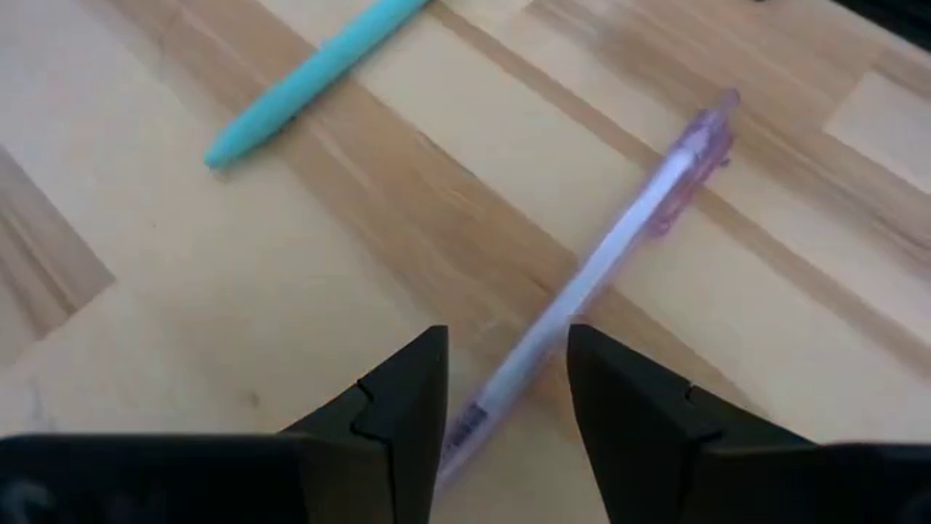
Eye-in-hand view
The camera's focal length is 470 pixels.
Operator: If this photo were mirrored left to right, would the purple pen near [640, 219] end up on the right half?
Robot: no
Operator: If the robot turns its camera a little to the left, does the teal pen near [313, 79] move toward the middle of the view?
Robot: yes
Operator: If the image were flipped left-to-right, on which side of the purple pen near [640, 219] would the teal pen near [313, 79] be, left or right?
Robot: right
